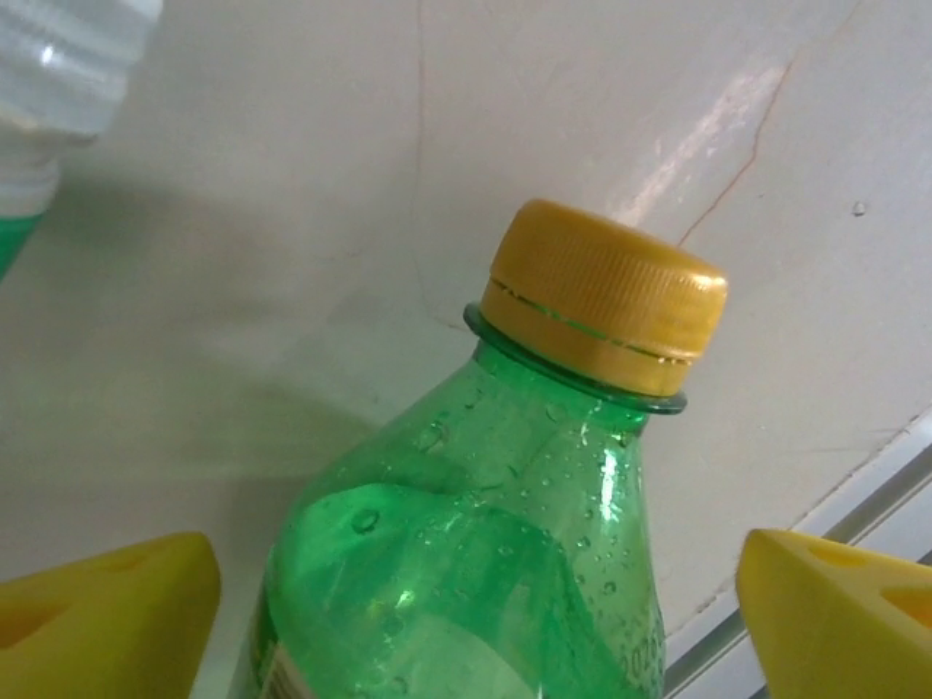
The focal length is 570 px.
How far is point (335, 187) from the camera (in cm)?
9.6
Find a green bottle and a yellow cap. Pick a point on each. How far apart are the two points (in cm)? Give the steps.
Green bottle: pixel (463, 559), depth ≈ 6.8 cm
Yellow cap: pixel (603, 299), depth ≈ 6.5 cm
Difference in the image plane ≈ 3.5 cm
Depth difference = 6.8 - 6.5 = 0.3 cm
Distance = √(difference in the image plane² + depth difference²) = √(3.5² + 0.3²) = 3.5 cm
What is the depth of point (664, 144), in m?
0.101
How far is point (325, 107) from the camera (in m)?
0.092
